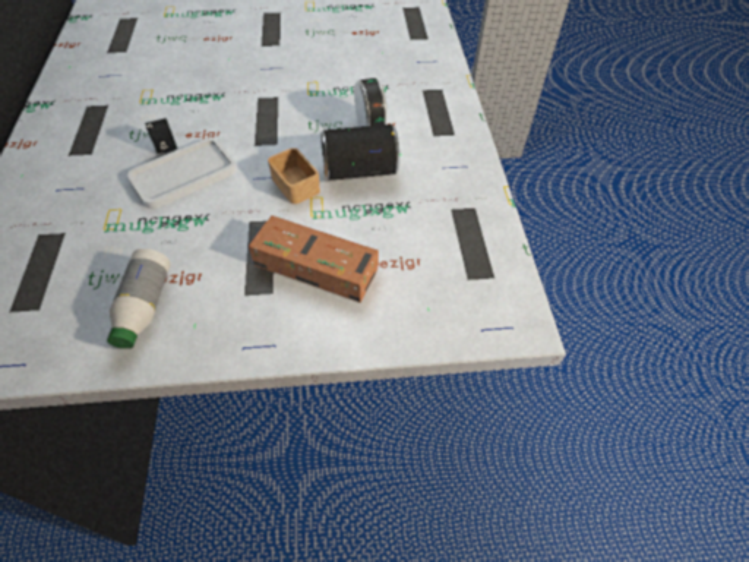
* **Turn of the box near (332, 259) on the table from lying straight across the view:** 23 deg
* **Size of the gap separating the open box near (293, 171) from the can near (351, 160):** 0.9 cm
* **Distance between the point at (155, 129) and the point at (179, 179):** 8.6 cm
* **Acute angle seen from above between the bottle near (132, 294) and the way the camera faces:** 2 deg
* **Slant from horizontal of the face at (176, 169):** 0 deg
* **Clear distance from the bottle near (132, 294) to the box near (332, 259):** 10.3 cm
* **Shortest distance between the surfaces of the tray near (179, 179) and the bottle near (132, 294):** 11.2 cm
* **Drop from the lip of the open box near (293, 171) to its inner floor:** 3.3 cm
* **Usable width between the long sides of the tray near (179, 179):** 7.2 cm
